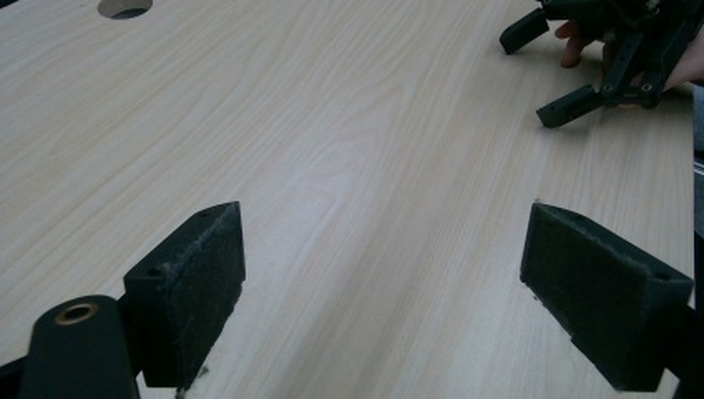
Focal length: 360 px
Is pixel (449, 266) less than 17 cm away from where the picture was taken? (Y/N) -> N
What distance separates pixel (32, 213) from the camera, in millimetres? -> 223
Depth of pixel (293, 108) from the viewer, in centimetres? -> 28.5
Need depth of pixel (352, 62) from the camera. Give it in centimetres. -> 32.1
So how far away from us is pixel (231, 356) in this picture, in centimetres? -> 18.7
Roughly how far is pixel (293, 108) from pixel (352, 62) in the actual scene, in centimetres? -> 7.9
